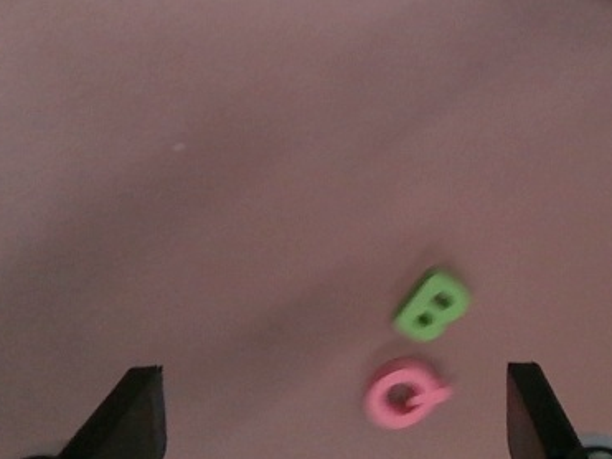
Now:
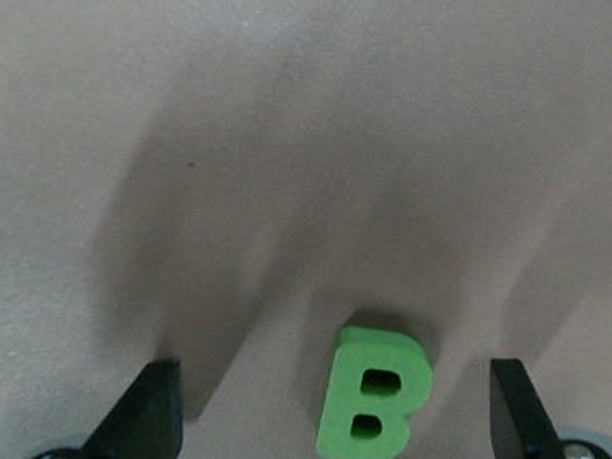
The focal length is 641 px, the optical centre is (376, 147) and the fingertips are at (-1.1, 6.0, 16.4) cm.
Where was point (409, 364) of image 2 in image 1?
[460, 297]
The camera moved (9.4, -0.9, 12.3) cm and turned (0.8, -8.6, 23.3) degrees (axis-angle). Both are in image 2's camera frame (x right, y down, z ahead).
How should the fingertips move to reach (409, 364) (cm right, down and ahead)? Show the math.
Same point in image 1: (460, 297)
Lens distortion: small
Without the rotation = (460, 297) rotated by (-0.8, 8.6, -23.3) degrees = (616, 245)
Disparity in x = 616 - 409 = 207 px
Pixels from centre = 616 - 376 = 240 px
Depth = (focal length × move right - pixels from centre × move ahead) / disparity = (641 × 9.4 - 240 × 12.3) / 207 = (6025.4 - 2952) / 207 = 3073.4 / 207 = 14.8 cm
Right of the camera = (x - centre x) × depth / focal length = (409 - 376) × 14.8 / 641 = 0.8 cm
Down from the camera = (y - centre y) × depth / focal length = (364 - 147) × 14.8 / 641 = 5.0 cm
Offset = (right, down, depth) - fingertips = (0.8, 5.0, 14.8) - (-1.1, 6.0, 16.4) = (1.9, -1.0, -1.6) cm
Would the fingertips close on that exact spot? maybe
